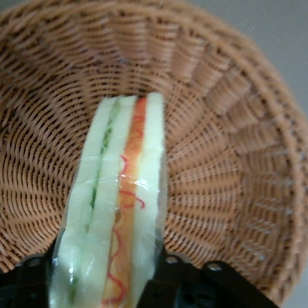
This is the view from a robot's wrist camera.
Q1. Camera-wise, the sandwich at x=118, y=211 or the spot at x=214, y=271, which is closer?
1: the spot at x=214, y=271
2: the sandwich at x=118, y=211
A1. 1: the spot at x=214, y=271

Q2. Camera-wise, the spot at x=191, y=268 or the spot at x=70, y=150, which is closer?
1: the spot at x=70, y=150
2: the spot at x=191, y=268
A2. 2: the spot at x=191, y=268

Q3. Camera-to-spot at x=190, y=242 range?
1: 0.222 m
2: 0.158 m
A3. 1: 0.222 m

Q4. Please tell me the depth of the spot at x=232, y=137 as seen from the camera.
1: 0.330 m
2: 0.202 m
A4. 2: 0.202 m

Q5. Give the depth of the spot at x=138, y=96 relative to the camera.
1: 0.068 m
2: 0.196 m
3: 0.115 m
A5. 2: 0.196 m

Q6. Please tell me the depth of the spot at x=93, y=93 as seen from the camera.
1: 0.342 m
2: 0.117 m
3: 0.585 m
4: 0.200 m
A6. 4: 0.200 m

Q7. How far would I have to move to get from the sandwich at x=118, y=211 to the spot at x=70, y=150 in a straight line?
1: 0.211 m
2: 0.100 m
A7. 2: 0.100 m

